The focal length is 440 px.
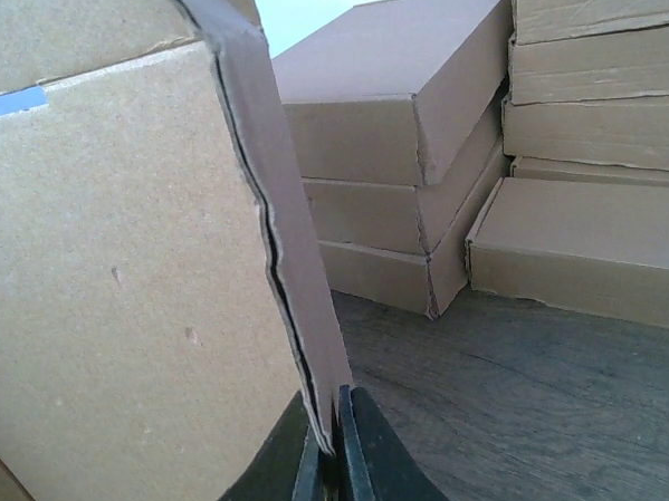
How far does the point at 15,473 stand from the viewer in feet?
0.646

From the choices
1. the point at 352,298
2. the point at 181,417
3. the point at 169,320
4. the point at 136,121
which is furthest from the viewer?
the point at 352,298

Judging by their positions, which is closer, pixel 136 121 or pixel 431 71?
pixel 136 121

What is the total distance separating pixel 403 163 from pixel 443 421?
0.569ft

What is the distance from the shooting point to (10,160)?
0.123m

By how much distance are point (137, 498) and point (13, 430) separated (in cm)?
6.1

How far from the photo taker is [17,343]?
0.506ft

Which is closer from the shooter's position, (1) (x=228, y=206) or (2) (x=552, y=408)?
(1) (x=228, y=206)

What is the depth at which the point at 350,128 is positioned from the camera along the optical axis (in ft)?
0.935

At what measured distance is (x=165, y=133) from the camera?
111 mm

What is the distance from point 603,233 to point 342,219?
189 millimetres

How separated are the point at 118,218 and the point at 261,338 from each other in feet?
0.183

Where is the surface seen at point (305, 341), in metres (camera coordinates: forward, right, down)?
(0.086, -0.006, 0.018)

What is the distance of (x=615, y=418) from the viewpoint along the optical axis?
0.869 feet

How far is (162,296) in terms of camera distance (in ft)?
0.443

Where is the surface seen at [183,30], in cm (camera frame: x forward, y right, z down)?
(9.8, -3.4, -5.0)

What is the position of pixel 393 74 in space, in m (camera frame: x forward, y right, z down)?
(0.288, 0.039, -0.116)

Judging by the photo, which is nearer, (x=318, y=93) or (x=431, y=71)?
(x=431, y=71)

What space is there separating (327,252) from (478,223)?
128mm

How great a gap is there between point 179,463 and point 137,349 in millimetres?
58

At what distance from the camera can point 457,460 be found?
270mm

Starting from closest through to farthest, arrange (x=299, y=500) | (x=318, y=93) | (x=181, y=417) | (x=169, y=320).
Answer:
(x=299, y=500), (x=169, y=320), (x=181, y=417), (x=318, y=93)

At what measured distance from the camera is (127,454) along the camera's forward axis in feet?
0.576
